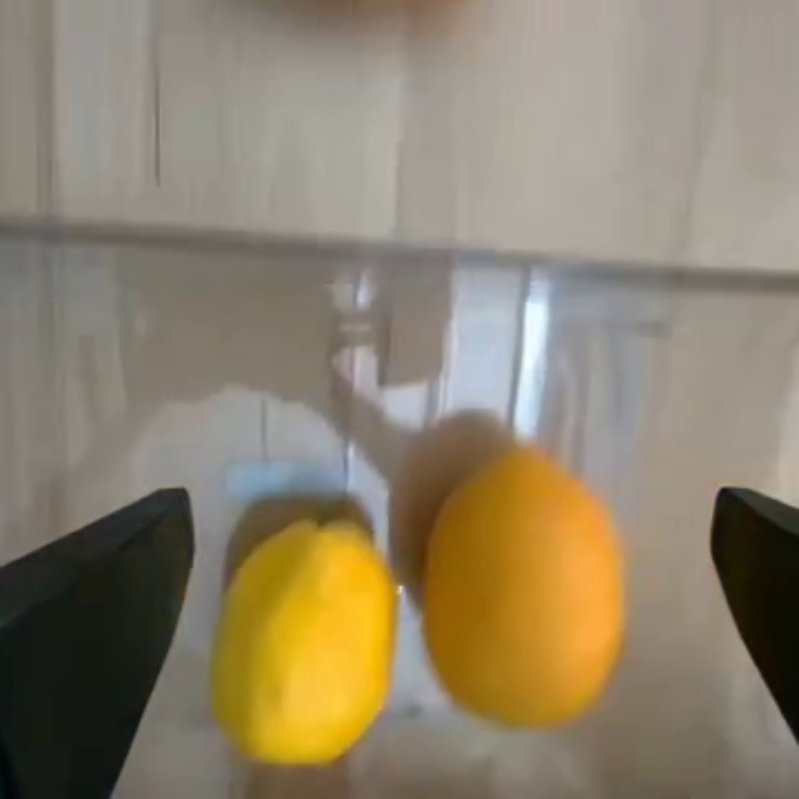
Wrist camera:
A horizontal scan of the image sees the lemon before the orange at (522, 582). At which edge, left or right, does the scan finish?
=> right
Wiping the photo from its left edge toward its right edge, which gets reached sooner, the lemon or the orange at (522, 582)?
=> the lemon
